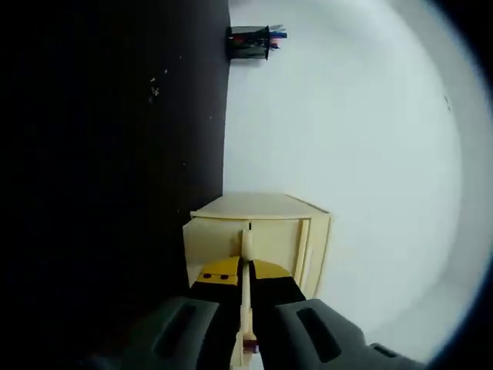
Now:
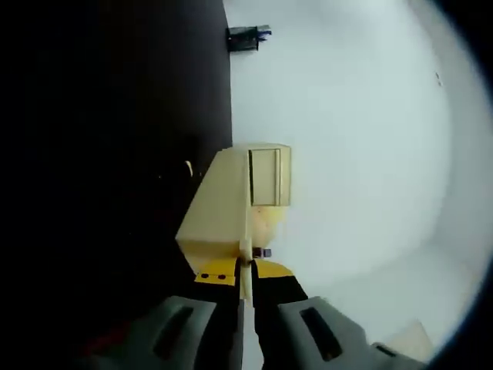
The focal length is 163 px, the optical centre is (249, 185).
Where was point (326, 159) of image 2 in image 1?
[353, 216]
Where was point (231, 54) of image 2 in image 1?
[232, 63]
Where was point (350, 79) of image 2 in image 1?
[379, 106]
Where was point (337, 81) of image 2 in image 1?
[366, 108]
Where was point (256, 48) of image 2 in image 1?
[264, 57]
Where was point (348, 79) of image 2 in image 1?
[376, 106]
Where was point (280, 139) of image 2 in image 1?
[294, 188]
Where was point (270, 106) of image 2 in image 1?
[282, 138]
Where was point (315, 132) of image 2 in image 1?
[342, 179]
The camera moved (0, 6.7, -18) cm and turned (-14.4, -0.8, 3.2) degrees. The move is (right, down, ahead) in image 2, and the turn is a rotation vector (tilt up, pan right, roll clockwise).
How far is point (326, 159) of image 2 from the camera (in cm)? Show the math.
Same point in image 1: (353, 216)
Lens distortion: too large to triangulate
Depth ≈ 54.3 cm
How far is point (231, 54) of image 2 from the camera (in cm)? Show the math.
Same point in image 1: (232, 63)
Lens distortion: too large to triangulate
Depth ≈ 43.9 cm
